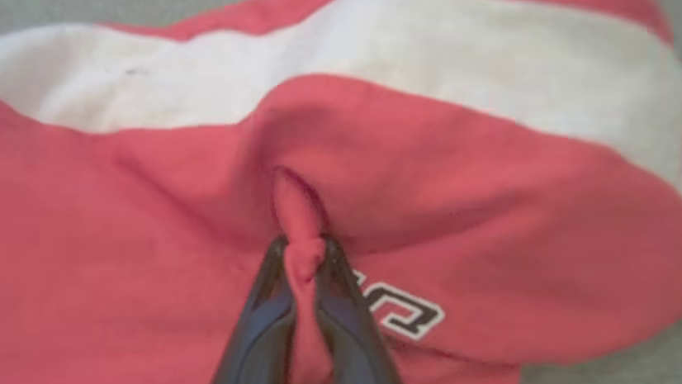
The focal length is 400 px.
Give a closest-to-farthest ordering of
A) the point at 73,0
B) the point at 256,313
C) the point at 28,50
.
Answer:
the point at 256,313 < the point at 28,50 < the point at 73,0

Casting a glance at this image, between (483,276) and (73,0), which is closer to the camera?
(483,276)

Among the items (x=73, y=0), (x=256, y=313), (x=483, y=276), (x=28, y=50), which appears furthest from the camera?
(x=73, y=0)

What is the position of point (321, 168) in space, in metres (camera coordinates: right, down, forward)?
(-0.005, -0.005, 0.093)

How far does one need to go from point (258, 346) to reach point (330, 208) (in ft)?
0.125

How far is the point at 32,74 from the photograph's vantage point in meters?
0.116

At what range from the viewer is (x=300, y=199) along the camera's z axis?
0.096 m

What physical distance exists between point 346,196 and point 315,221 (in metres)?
0.010

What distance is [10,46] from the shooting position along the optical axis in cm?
11.6

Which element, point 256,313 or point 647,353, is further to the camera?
point 647,353

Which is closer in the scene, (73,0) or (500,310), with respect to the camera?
(500,310)

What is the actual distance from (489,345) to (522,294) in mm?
14

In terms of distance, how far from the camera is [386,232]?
97 millimetres

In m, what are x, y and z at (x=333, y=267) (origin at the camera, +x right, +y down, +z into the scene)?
(-0.002, 0.017, 0.090)

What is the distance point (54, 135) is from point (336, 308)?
9.8 centimetres

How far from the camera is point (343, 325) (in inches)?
2.93

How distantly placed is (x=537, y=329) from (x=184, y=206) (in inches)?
3.70

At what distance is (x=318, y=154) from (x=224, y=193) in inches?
1.02

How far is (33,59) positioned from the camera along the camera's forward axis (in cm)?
11.7

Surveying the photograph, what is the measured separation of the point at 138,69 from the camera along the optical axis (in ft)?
0.408

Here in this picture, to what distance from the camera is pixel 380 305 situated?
97mm

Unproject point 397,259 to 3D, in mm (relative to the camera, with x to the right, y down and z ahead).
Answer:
(14, 17, 100)

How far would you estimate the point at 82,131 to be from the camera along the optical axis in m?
0.115
